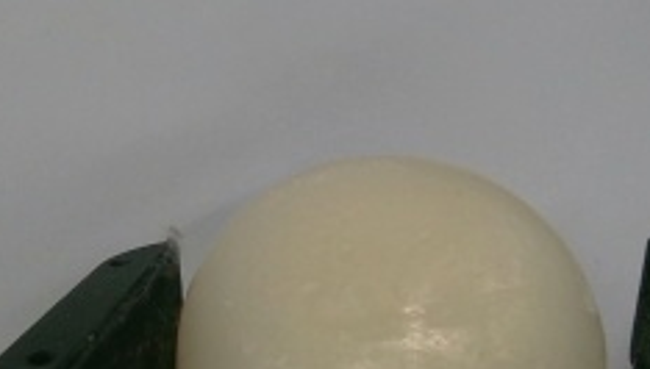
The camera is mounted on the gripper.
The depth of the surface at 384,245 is 3.6 inches.
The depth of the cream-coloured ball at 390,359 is 3.2 inches.
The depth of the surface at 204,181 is 5.6 inches.
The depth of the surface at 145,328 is 3.1 inches.
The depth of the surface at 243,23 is 6.7 inches.
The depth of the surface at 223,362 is 3.3 inches.
